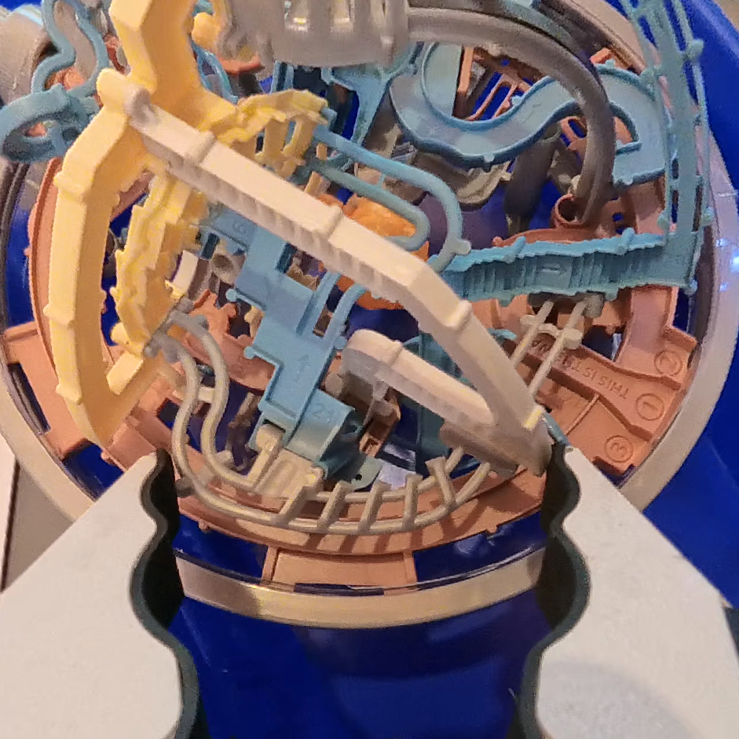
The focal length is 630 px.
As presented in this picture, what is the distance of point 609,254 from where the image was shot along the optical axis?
0.498ft

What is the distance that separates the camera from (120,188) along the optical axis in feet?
0.379

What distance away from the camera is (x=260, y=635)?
0.686 feet

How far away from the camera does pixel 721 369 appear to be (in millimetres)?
160

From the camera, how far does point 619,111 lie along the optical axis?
0.171 metres

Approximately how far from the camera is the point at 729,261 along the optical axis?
17.0 cm

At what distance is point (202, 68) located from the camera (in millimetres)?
143
